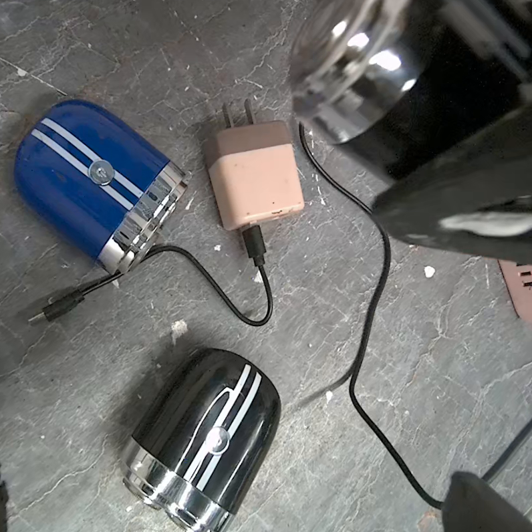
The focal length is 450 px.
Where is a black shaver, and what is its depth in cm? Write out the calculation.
Position in the image: (202, 436)
Endpoints: (155, 402), (255, 473)
Size in the image = √((255 − 155)² + (473 − 402)²) = 123 px
True size ≈ 5.3 cm
Depth = focal length × true size ÷ size in the image = 450 × 5.3 ÷ 123 = 19.4 cm
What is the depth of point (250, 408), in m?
0.199
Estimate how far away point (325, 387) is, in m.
0.245
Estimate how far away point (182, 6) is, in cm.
25.0
